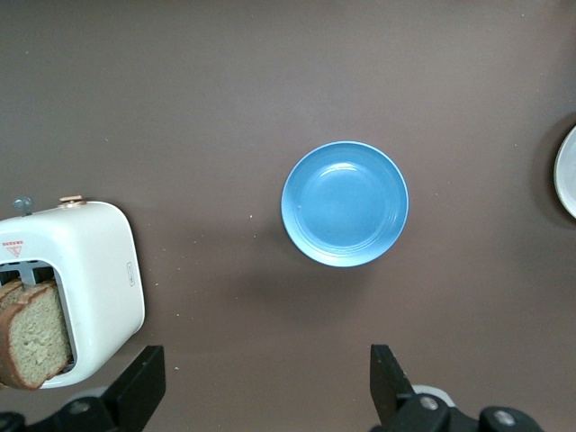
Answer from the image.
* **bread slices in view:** yes
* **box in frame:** no
